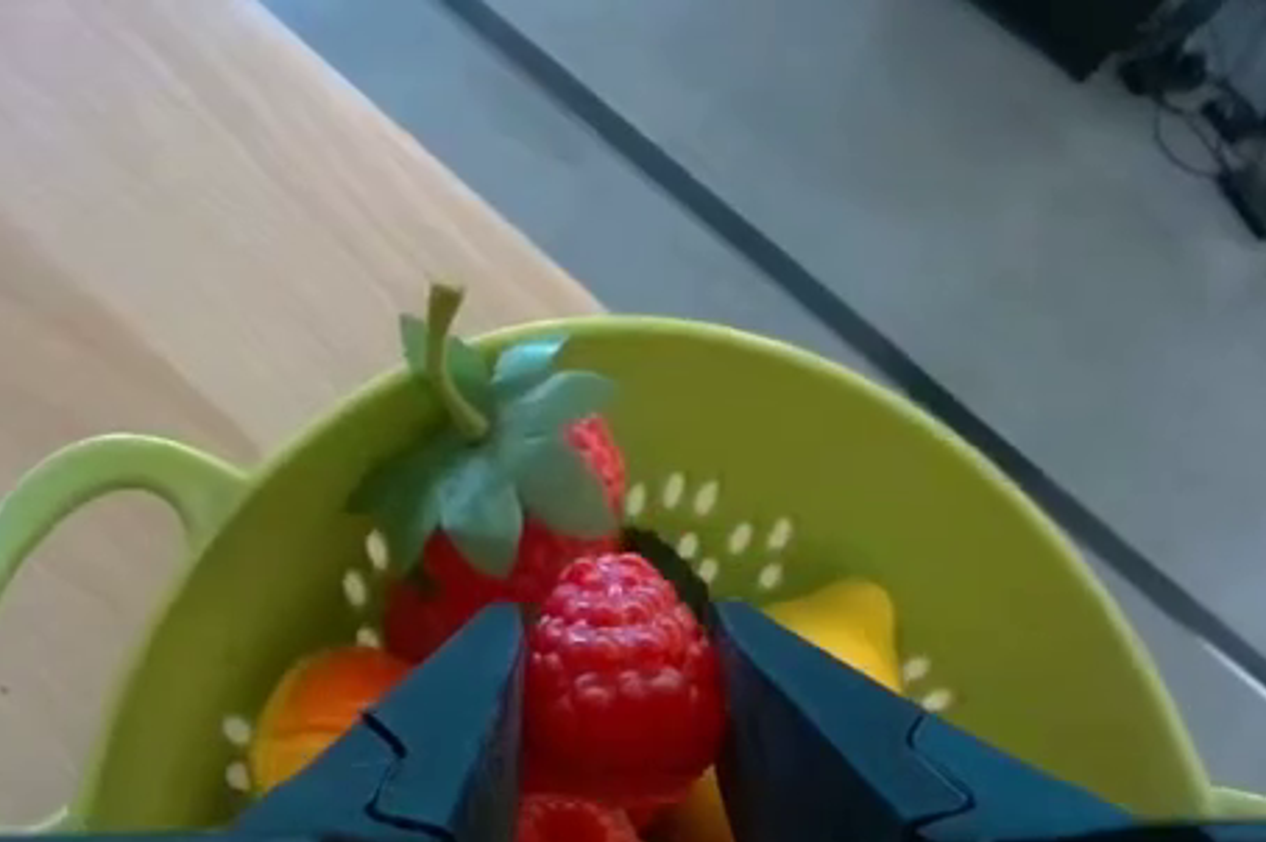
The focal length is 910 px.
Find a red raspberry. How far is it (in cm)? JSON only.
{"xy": [623, 706], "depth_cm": 9.4}
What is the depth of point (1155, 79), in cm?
221.5
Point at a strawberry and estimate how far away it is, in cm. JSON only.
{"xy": [492, 500], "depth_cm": 11.6}
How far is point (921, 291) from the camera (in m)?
1.754
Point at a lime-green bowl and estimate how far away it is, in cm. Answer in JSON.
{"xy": [810, 486], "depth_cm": 15.8}
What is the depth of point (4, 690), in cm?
16.0
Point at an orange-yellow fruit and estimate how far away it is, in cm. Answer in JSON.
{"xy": [338, 681], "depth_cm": 12.5}
